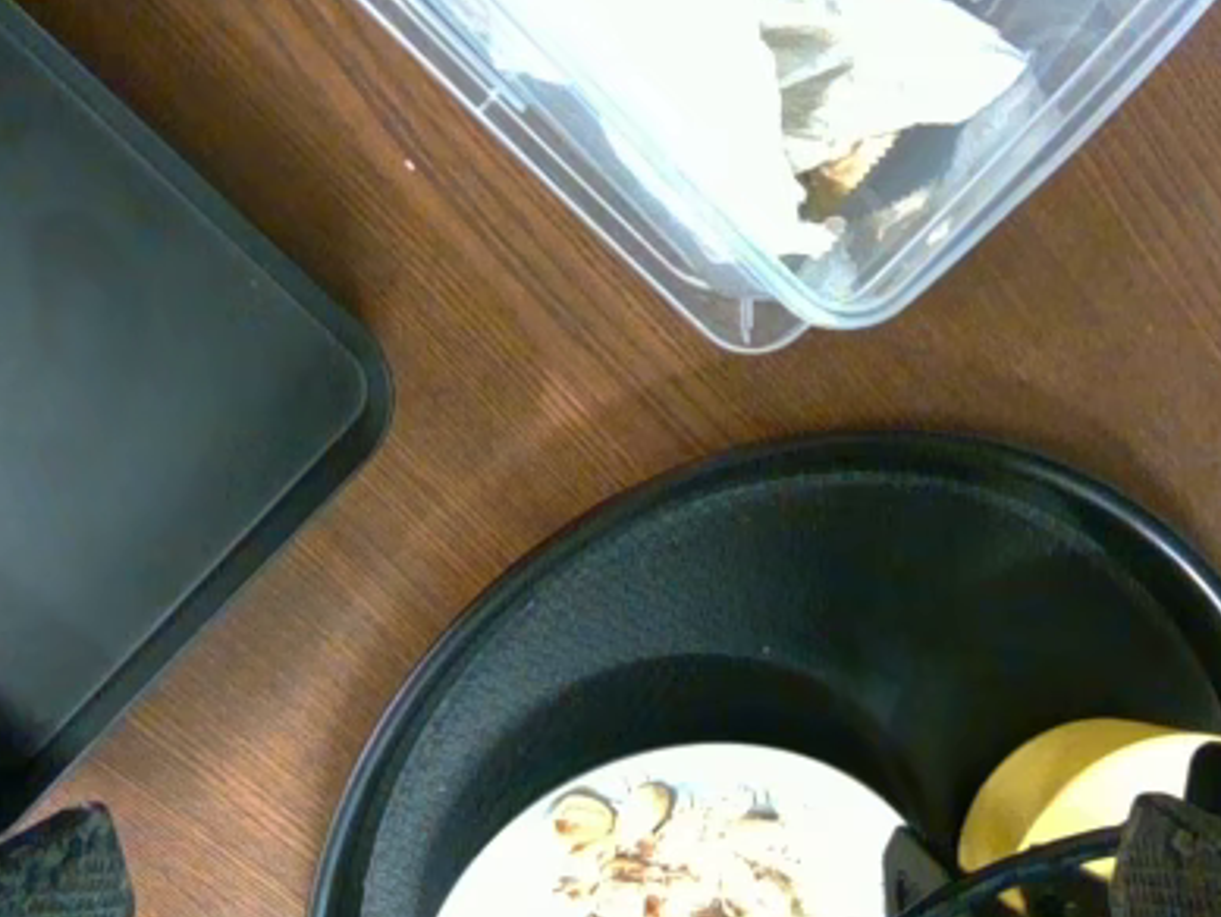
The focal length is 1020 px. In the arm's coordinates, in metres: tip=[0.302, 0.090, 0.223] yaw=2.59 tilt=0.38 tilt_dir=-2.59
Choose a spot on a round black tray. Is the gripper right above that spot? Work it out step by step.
Round black tray: pixel (867, 601)
Where the gripper would land: (498, 515)
Error right in the image ≈ 0.124 m
Error up in the image ≈ -0.030 m
Image right, in the arm's axes = (cos(yaw), sin(yaw)) = (cos(2.59), sin(2.59)) = (-0.852, 0.524)
Image up, in the arm's axes = (-sin(yaw), cos(yaw)) = (-0.524, -0.852)
Move = error right × image right + error up × image up = 0.124 × (-0.852, 0.524) + (-0.030) × (-0.524, -0.852) = (-0.090, 0.091) m
New position = tip + move = (0.302, 0.090) + (-0.090, 0.091) = (0.212, 0.181) m
Distance to move = √((-0.090)² + 0.091²) = 0.128 m
Lined up (within 0.02 m)? 0.128 ≥ 0.02, so no
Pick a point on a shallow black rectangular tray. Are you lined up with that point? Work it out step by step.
Shallow black rectangular tray: pixel (4, 394)
Where the gripper would land: (498, 515)
Error right in the image ≈ -0.142 m
Error up in the image ≈ 0.037 m
Image right, in the arm's axes = (cos(yaw), sin(yaw)) = (cos(2.59), sin(2.59)) = (-0.852, 0.524)
Image up, in the arm's axes = (-sin(yaw), cos(yaw)) = (-0.524, -0.852)
Move = error right × image right + error up × image up = -0.142 × (-0.852, 0.524) + 0.037 × (-0.524, -0.852) = (0.102, -0.106) m
New position = tip + move = (0.302, 0.090) + (0.102, -0.106) = (0.404, -0.016) m
Distance to move = √(0.102² + (-0.106)²) = 0.147 m
Lined up (within 0.02 m)? 0.147 ≥ 0.02, so no
